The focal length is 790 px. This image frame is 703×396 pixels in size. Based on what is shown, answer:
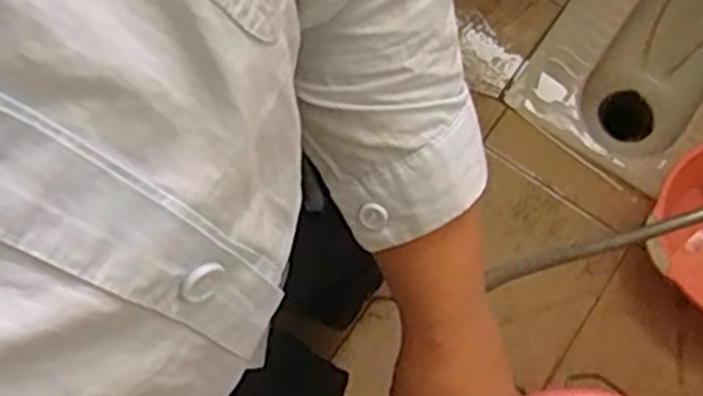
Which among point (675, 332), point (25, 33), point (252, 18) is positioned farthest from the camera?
point (675, 332)

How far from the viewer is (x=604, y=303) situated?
3.898ft

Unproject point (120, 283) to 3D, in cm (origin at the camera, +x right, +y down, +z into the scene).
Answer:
(-5.4, 2.0, 19.5)

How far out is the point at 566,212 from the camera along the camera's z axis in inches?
47.69

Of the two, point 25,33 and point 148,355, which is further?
point 148,355

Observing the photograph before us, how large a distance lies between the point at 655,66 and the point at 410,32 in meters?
1.16

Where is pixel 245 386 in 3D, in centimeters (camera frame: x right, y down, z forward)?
(-13.4, 24.1, 106.3)

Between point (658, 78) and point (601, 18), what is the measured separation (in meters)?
0.18

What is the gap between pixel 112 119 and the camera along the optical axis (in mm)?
180

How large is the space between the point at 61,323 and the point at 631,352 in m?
1.10

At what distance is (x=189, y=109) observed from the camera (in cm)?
19.7

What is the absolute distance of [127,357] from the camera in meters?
0.21

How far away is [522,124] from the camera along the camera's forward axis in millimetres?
1233

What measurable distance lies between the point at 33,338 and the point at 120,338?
0.096ft

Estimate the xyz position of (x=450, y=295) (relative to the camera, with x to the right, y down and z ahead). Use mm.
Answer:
(46, 44, 364)

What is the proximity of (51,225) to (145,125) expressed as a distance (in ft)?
0.10

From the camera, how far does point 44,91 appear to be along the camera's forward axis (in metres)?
0.17

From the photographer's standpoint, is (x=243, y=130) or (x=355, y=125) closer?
(x=243, y=130)

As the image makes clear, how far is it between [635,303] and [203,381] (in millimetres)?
1043

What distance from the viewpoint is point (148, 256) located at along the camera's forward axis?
0.652 ft

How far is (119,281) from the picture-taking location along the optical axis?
0.20 meters

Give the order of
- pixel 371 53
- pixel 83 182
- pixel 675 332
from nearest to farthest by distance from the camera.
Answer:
pixel 83 182 < pixel 371 53 < pixel 675 332

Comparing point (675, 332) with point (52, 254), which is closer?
point (52, 254)
